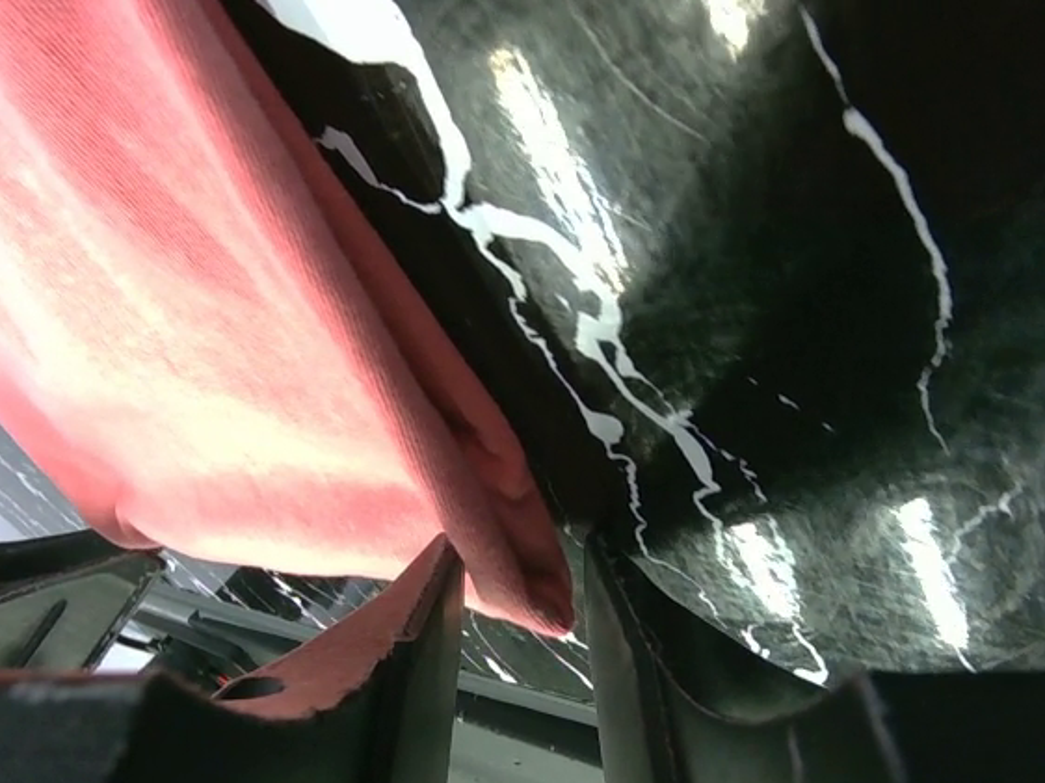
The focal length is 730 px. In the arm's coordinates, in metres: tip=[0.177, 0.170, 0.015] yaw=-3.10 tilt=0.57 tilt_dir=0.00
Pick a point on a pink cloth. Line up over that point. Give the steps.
Pink cloth: pixel (166, 298)
Spot straight below the gripper: (523, 549)
Offset right in the picture ~ -0.081 m
Offset up in the picture ~ 0.035 m
Picture right, in the arm's axes = (cos(yaw), sin(yaw)) = (cos(-3.10), sin(-3.10)) = (-0.999, -0.042)
Picture up, in the arm's axes = (-sin(yaw), cos(yaw)) = (0.042, -0.999)
Move = offset right * picture right + offset up * picture up = -0.081 * (-0.999, -0.042) + 0.035 * (0.042, -0.999) = (0.082, -0.032) m
New position = tip + move = (0.177, 0.170) + (0.082, -0.032) = (0.259, 0.138) m
Distance to move = sqrt(0.082**2 + (-0.032)**2) = 0.088 m
Lined up already (within 0.02 m)? 0.088 >= 0.02, so no
